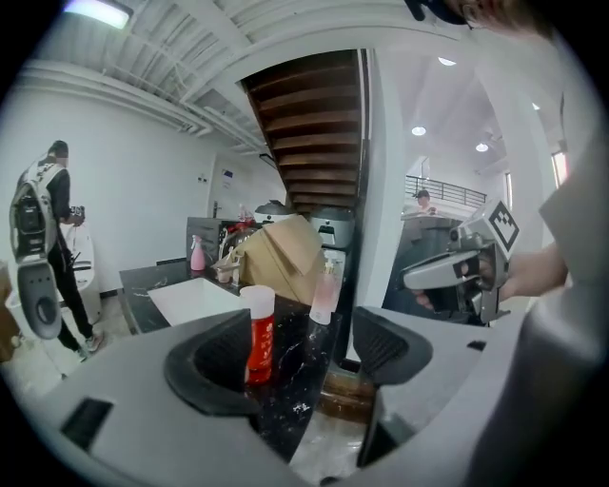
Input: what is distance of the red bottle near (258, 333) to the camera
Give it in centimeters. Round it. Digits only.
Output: 20
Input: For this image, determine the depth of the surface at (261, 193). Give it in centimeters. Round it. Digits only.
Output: 395
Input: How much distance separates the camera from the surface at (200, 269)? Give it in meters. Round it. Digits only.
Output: 0.74
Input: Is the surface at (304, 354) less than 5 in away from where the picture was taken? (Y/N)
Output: N
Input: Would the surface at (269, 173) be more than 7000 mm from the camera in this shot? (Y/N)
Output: N
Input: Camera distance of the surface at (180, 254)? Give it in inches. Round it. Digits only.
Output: 81
